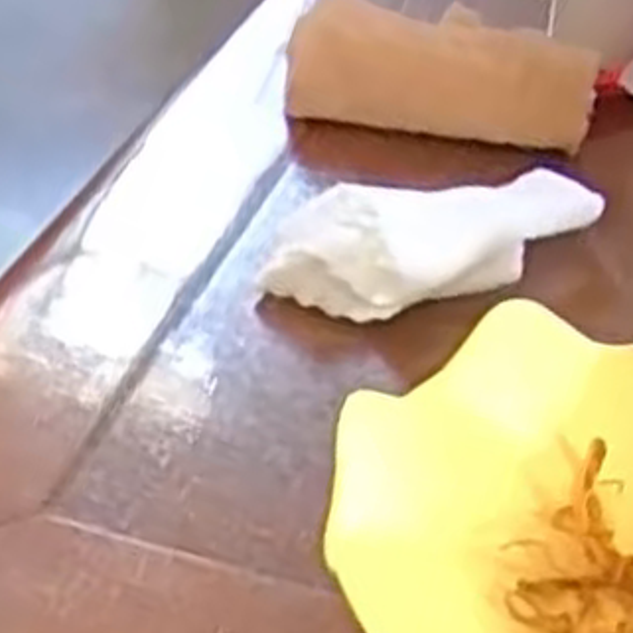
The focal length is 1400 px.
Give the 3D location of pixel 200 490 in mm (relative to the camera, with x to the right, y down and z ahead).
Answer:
(-39, 59, 483)

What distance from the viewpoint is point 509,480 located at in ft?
1.511

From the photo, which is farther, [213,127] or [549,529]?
[213,127]

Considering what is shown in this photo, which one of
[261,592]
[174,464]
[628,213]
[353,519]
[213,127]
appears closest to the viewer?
[353,519]

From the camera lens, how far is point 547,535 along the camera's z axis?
0.446m

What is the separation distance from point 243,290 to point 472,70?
20.4cm

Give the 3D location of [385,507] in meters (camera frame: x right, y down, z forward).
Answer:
(0.020, 0.056, 0.414)

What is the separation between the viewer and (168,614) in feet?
1.445

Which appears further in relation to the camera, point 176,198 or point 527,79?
point 176,198

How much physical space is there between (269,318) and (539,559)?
0.559ft

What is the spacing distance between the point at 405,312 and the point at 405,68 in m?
0.181

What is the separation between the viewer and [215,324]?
56.1 centimetres

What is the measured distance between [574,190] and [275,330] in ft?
0.541

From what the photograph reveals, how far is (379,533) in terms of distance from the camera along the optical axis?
0.405 meters

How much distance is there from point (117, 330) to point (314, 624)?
0.651 meters

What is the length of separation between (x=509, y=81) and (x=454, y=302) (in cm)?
17.8

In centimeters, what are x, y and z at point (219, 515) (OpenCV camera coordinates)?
(-3.2, 6.6, 47.3)

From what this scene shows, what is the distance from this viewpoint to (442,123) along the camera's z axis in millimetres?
699

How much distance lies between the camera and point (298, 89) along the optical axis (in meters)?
0.704

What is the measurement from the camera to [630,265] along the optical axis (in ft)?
2.053

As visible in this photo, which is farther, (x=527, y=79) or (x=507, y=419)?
(x=527, y=79)

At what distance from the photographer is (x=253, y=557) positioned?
0.458 m

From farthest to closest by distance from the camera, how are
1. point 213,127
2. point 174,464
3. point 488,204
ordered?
point 213,127, point 488,204, point 174,464
